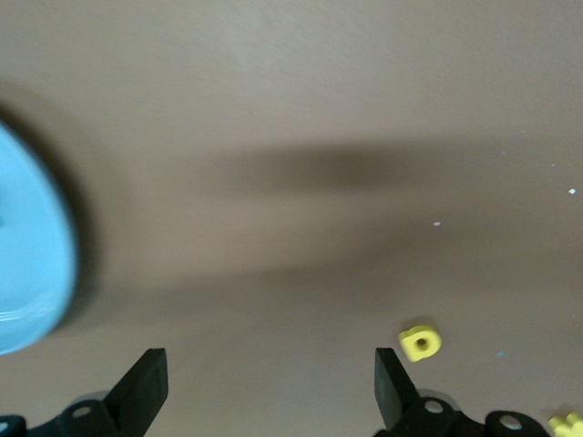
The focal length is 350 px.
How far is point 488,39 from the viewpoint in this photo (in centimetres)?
19.8

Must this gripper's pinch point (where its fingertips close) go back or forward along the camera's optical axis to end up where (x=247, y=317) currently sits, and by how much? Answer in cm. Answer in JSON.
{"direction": "forward", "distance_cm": 10.2}

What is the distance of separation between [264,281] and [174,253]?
0.07 metres

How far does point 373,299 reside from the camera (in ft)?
0.84

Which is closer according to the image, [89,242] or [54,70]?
[54,70]

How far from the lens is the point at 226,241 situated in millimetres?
247

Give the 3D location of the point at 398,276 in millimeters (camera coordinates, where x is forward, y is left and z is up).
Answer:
(248, -73, -38)

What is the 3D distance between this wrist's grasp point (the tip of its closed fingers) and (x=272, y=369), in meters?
0.13

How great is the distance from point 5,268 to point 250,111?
21.2 centimetres

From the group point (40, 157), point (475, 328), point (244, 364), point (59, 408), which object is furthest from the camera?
point (59, 408)

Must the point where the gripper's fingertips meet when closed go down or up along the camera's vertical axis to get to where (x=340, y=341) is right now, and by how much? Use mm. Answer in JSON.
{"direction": "down", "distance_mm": 29}

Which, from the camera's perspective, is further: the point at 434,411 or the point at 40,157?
the point at 40,157

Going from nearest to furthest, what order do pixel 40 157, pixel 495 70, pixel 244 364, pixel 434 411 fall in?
1. pixel 434 411
2. pixel 495 70
3. pixel 40 157
4. pixel 244 364

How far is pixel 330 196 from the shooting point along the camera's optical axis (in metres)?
0.23

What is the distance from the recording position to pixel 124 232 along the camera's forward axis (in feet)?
0.81

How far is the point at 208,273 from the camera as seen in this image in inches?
10.06

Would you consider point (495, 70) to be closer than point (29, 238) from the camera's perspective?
Yes

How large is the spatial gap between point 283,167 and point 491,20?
0.470 ft

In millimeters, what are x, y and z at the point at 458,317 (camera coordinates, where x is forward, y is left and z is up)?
(257, -120, -69)

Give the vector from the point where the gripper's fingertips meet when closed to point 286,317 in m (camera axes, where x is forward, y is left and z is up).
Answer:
(0.100, -0.004, -0.009)

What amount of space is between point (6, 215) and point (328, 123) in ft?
0.74

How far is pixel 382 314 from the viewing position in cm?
25.9

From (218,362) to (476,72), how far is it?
10.71 inches

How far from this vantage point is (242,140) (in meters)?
0.22

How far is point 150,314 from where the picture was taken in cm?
26.9

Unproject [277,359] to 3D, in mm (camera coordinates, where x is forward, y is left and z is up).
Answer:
(277, 13, -108)

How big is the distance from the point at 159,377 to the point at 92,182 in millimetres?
153
